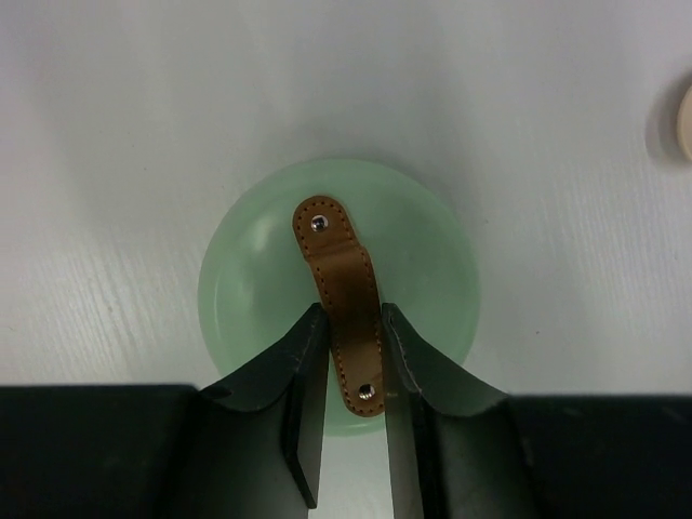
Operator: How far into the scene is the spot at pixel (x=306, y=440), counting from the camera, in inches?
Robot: It's about 2.9 inches away.
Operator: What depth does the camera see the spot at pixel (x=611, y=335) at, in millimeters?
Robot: Depth: 182 millimeters.
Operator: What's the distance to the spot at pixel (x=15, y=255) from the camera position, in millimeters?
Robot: That's 162 millimeters.
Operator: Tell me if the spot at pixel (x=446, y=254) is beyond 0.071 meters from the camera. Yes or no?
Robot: yes
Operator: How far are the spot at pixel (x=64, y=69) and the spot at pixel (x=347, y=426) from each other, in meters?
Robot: 0.172 meters
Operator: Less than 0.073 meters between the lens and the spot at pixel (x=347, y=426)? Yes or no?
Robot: no
